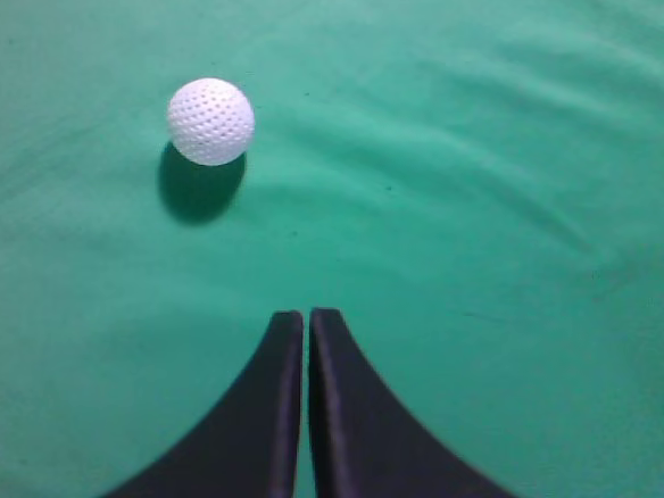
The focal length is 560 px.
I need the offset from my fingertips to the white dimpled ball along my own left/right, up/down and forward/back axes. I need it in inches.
1.6 inches left, 0.9 inches up and 5.5 inches forward in the gripper frame.
